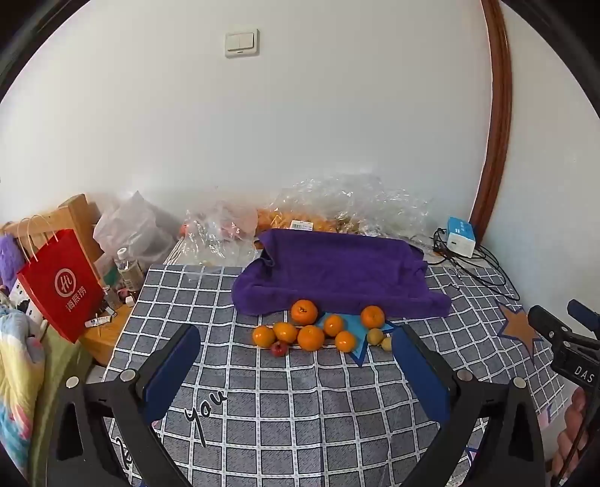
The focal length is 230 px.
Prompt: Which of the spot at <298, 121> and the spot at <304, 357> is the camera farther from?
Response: the spot at <298, 121>

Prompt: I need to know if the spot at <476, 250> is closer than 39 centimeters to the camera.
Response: no

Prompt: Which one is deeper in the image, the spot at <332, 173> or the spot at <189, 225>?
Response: the spot at <332, 173>

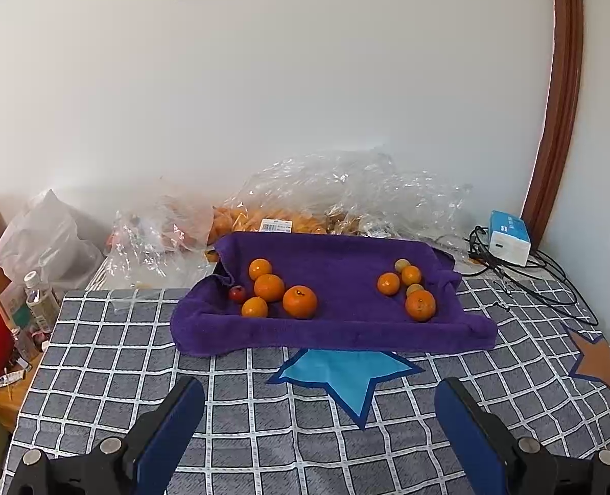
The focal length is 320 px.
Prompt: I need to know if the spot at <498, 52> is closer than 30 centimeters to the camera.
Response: no

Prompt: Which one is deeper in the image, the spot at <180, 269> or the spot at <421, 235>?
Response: the spot at <421, 235>

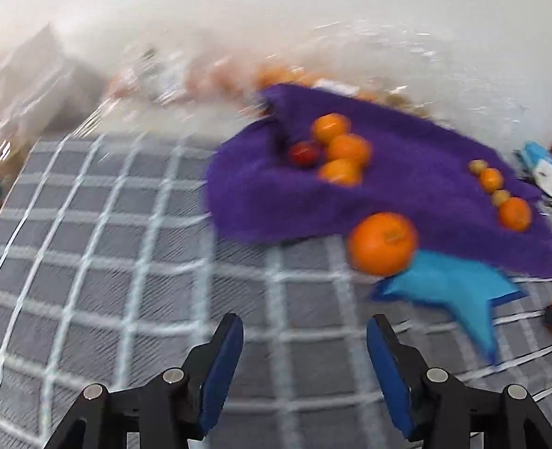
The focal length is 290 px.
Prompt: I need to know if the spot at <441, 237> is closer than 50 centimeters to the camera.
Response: yes

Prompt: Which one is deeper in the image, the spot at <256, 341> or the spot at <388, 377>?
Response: the spot at <256, 341>

